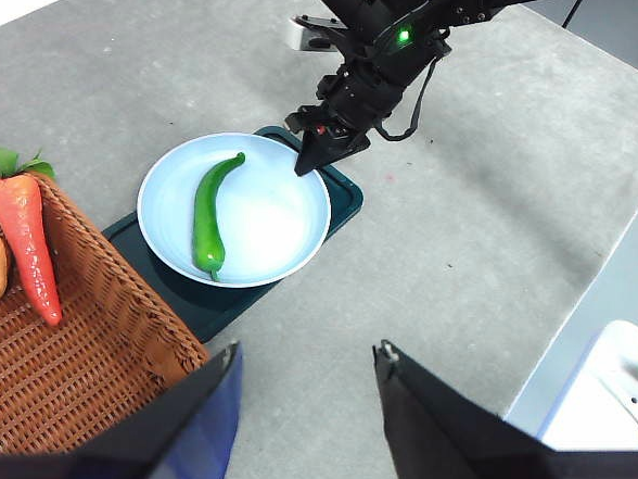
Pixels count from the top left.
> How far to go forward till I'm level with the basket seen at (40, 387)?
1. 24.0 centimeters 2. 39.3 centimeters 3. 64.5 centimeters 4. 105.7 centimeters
1. 24.0 centimeters
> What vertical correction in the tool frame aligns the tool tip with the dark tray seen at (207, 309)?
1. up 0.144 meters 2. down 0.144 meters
2. down 0.144 meters
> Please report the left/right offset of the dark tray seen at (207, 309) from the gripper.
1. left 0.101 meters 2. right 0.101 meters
1. left 0.101 meters
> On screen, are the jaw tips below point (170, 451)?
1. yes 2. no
2. no
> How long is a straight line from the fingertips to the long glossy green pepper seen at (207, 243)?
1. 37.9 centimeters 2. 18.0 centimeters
1. 37.9 centimeters
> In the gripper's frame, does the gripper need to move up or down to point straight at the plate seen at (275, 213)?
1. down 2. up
1. down
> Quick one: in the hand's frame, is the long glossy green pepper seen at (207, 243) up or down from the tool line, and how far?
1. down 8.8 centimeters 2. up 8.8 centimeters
1. down 8.8 centimeters
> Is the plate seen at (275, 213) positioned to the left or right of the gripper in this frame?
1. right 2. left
2. left
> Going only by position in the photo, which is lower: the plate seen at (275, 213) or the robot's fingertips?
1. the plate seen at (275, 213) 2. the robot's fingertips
2. the robot's fingertips
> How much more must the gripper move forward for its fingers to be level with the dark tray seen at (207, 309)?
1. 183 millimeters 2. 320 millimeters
2. 320 millimeters
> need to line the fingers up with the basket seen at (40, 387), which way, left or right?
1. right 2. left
2. left
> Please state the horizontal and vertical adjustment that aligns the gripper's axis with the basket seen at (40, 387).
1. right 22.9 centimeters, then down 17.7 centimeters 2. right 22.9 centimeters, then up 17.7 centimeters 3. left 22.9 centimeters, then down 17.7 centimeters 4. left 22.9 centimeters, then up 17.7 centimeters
3. left 22.9 centimeters, then down 17.7 centimeters
